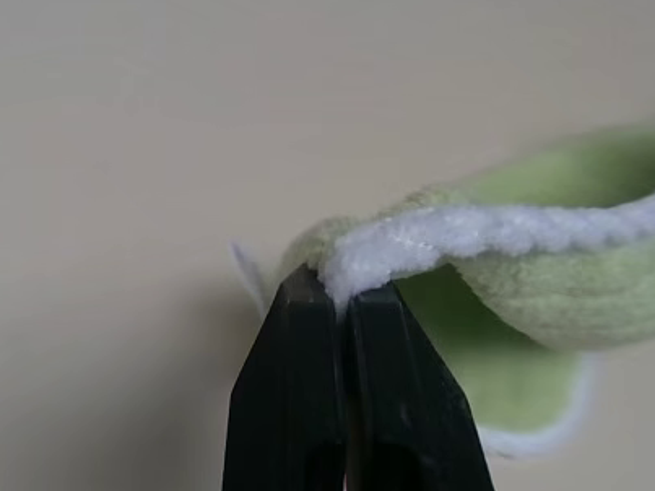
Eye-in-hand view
From the viewpoint of this photo, the surface at column 262, row 264 is 26.9cm away.
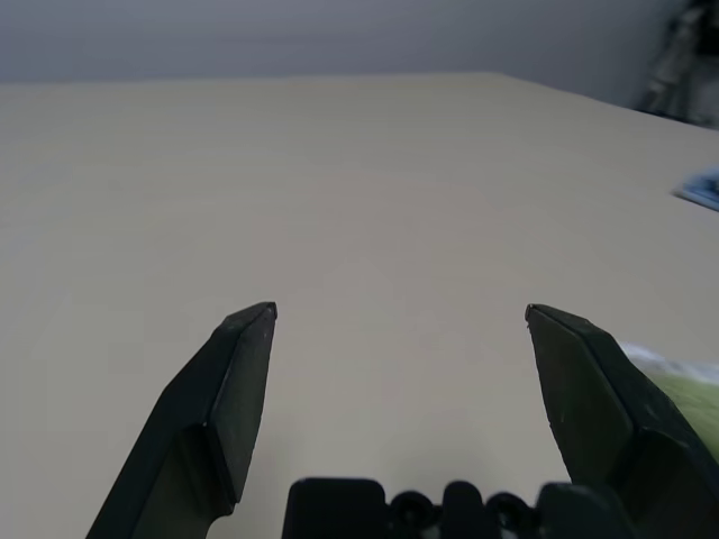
From the viewpoint of this photo, the surface at column 164, row 128 is 63.0cm away.
